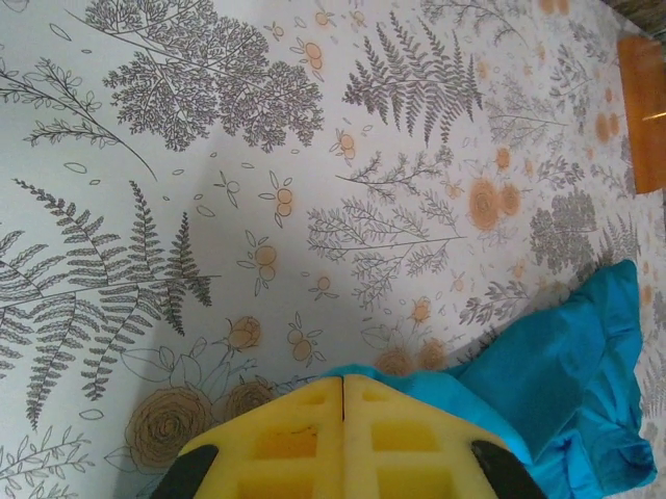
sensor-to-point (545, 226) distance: 41.5 cm
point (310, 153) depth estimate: 25.0 cm
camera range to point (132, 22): 19.3 cm
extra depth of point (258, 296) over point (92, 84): 4.4 cm
